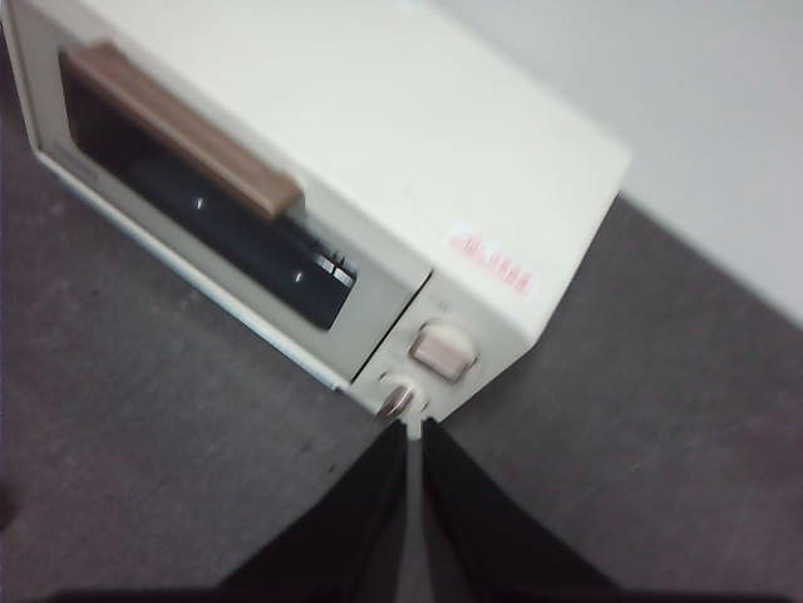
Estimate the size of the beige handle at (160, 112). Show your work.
Actual size ≈ 13.2 cm
Edge pixels: (77, 49), (286, 208)
Apparent size = √((286 - 77)² + (208 - 49)²) = 263 px
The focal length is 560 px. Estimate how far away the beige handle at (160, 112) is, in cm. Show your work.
Depth = focal length × actual size / apparent size = 560 × 13.2 / 263 = 28.1 cm
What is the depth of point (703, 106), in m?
0.622
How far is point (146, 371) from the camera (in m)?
0.402
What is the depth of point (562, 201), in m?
0.343
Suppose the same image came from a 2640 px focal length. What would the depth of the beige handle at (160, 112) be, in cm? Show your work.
Depth = focal length × actual size / apparent size = 2640 × 13.2 / 263 = 132.5 cm
